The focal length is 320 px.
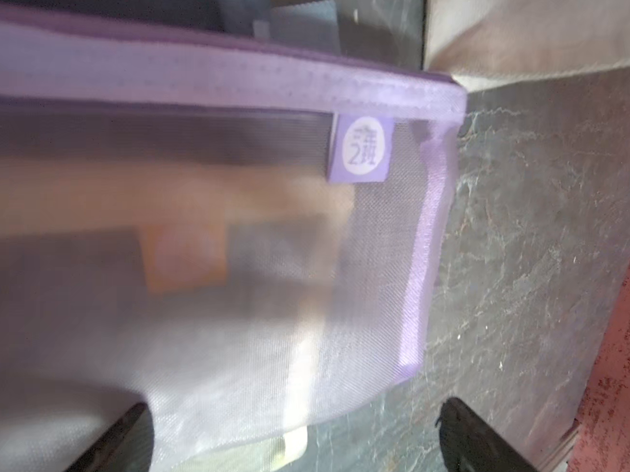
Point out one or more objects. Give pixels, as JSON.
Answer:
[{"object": "pouch", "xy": [190, 197]}]

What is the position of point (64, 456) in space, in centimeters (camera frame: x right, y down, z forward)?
(-6.5, 5.4, 8.0)

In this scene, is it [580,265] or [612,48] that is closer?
[612,48]

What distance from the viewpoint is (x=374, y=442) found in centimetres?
18.3

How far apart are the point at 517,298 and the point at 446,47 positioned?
210 millimetres

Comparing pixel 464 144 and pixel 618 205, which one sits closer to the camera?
pixel 464 144

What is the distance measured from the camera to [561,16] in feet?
0.35

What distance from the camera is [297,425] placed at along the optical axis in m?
0.13

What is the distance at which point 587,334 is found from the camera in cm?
45.9

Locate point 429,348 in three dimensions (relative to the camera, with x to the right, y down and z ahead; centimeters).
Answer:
(6.7, 6.3, 19.6)

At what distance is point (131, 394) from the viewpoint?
0.09 meters

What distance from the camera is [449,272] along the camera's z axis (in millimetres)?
189

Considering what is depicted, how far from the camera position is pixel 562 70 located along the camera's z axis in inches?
4.33

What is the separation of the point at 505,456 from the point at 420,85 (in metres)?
0.09

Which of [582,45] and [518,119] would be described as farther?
[518,119]

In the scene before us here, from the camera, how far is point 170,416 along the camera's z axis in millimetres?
96

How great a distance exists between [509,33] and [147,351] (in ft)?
0.51

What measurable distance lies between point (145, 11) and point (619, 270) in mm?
629
